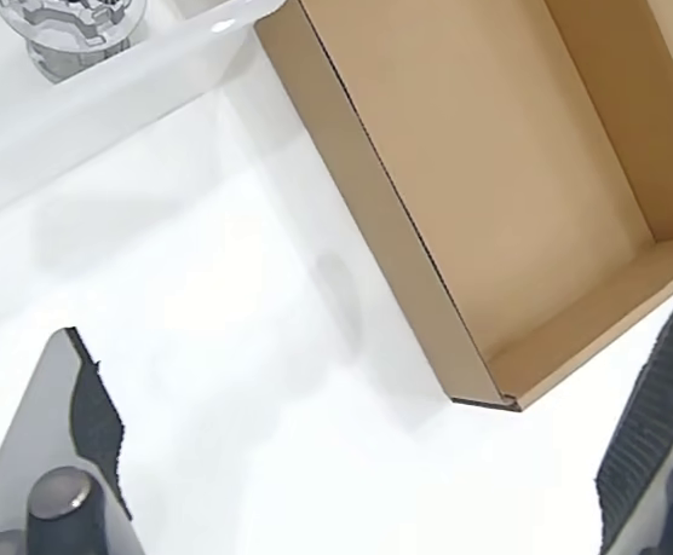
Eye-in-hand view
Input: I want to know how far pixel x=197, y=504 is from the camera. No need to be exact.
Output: Approx. 29 cm.
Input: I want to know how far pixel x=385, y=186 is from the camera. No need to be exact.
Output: Approx. 27 cm.
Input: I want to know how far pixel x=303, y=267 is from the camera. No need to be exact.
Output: Approx. 31 cm.
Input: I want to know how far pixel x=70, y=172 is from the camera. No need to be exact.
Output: Approx. 28 cm.
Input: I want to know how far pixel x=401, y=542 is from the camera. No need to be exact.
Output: Approx. 32 cm.
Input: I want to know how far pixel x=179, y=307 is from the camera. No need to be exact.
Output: Approx. 29 cm.
